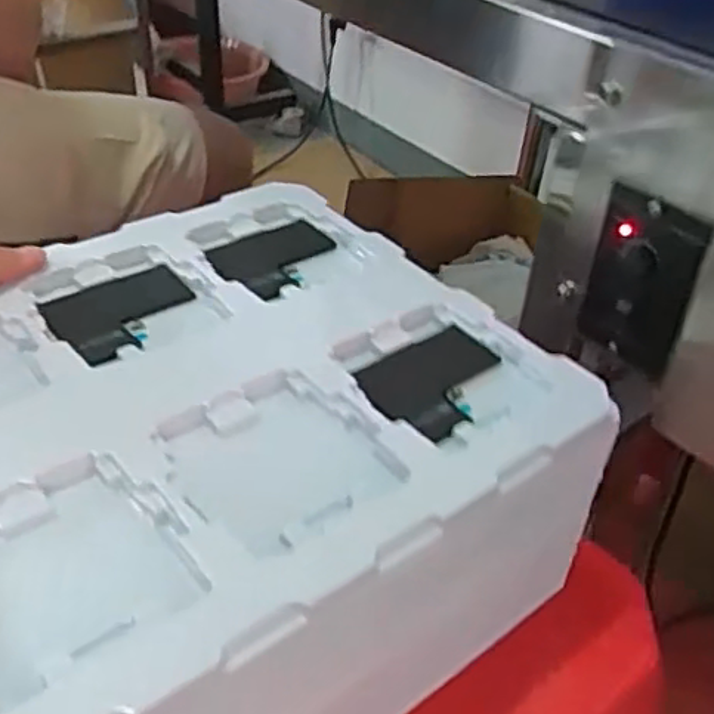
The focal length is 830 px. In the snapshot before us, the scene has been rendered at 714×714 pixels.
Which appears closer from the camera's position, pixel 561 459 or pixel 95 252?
pixel 561 459

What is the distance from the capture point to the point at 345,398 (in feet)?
1.293

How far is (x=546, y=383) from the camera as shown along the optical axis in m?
0.413

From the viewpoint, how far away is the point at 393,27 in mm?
519

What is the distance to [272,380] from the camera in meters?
0.402

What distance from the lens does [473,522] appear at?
357 mm

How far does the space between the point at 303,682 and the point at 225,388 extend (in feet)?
0.446

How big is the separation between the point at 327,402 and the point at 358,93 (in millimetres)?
1633

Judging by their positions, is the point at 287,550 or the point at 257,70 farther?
the point at 257,70

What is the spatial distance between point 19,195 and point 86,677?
58.0cm

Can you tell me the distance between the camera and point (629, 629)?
47.0 cm

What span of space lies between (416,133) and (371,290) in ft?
4.968

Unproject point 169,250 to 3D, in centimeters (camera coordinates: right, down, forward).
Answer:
(-10.9, -6.2, 48.6)

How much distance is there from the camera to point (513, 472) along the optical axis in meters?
0.362

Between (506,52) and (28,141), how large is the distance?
0.473 m

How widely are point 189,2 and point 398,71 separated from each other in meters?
0.962

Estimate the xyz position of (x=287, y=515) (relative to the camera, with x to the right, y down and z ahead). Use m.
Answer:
(-0.028, 0.065, 0.342)

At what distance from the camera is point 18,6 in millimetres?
1111

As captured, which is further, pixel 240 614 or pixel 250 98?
pixel 250 98

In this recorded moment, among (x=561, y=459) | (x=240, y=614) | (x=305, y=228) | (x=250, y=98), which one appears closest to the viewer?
(x=240, y=614)

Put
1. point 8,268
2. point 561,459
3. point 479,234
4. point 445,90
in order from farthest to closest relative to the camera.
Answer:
point 445,90 → point 479,234 → point 8,268 → point 561,459

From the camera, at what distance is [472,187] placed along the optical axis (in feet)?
3.432

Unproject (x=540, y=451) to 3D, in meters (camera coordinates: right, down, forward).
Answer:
(0.082, 0.042, 0.372)
